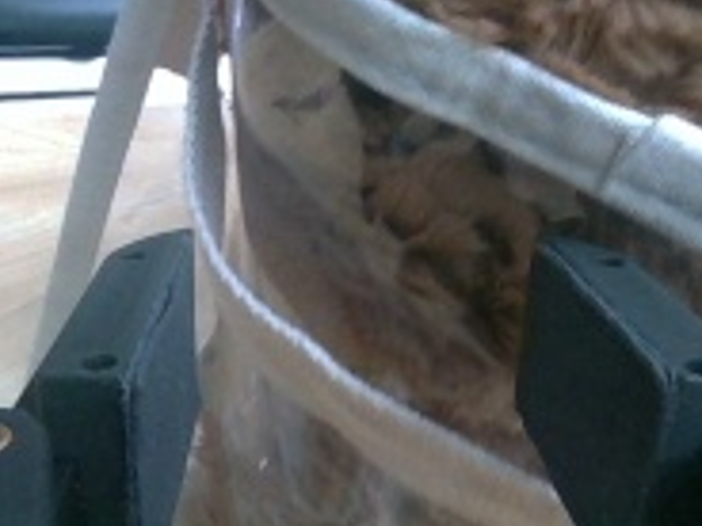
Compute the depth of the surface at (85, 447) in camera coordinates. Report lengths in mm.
About 74 mm from the camera.
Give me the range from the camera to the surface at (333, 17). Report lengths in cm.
It's about 10.7 cm away.
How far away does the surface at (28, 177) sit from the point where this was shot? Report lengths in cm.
That's 36.1 cm.
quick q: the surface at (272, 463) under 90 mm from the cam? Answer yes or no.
no
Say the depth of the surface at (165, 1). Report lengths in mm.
The camera is 163 mm from the surface at (165, 1).
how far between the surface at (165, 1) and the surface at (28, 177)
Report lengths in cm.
Best guess: 22.6 cm.
